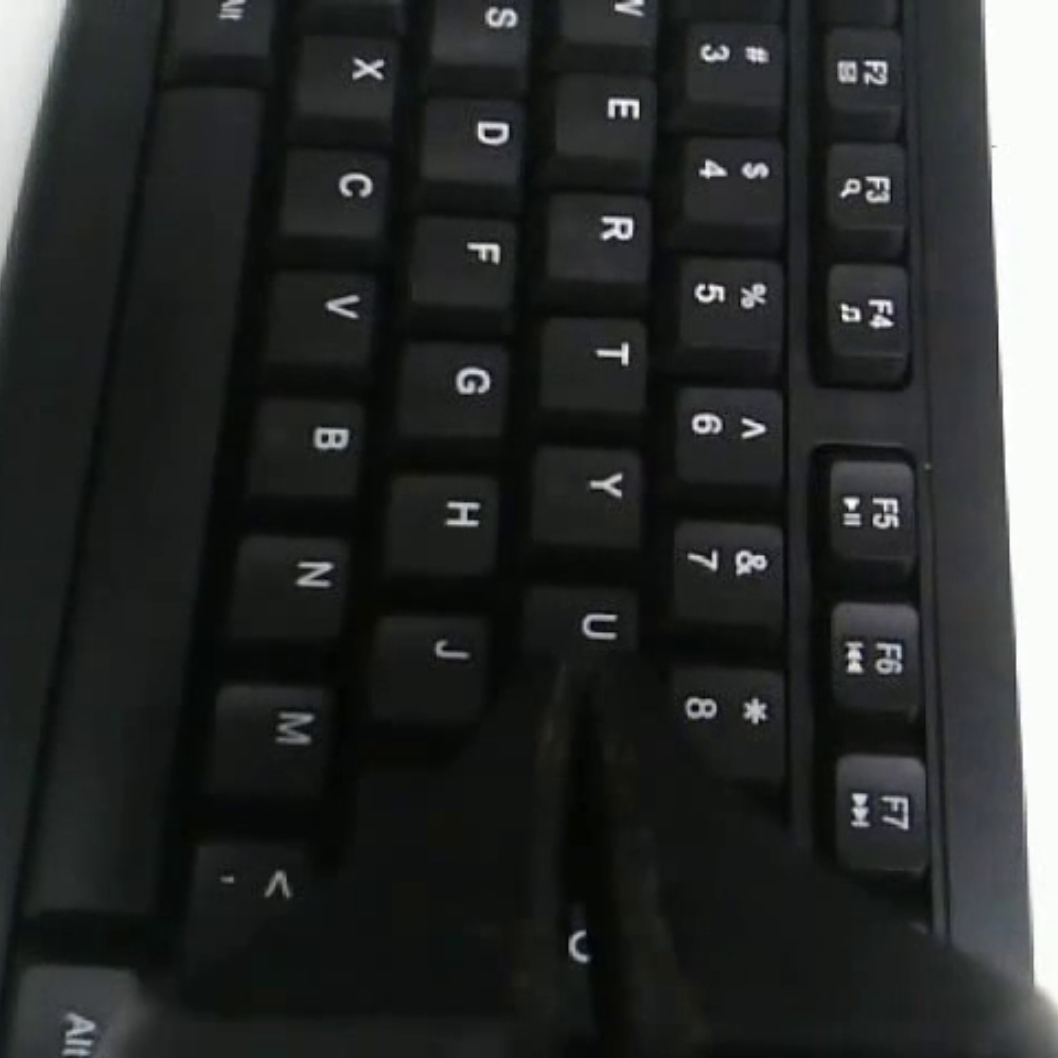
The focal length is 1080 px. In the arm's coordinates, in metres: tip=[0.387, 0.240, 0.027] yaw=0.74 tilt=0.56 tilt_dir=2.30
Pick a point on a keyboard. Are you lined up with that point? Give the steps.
Keyboard: pixel (459, 265)
Where the gripper would land: (576, 781)
Error right in the picture ≈ -0.017 m
Error up in the picture ≈ 0.069 m
Picture right, in the arm's axes = (cos(yaw), sin(yaw)) = (cos(0.74), sin(0.74)) = (0.738, 0.674)
Picture up, in the arm's axes = (-sin(yaw), cos(yaw)) = (-0.674, 0.738)
Move = error right × picture right + error up × picture up = -0.017 × (0.738, 0.674) + 0.069 × (-0.674, 0.738) = (-0.059, 0.039) m
Goal = tip + move = (0.387, 0.240) + (-0.059, 0.039) = (0.328, 0.279) m
Distance to move = √((-0.059)² + 0.039²) = 0.071 m
Lined up (within 0.02 m)? 0.071 ≥ 0.02, so no
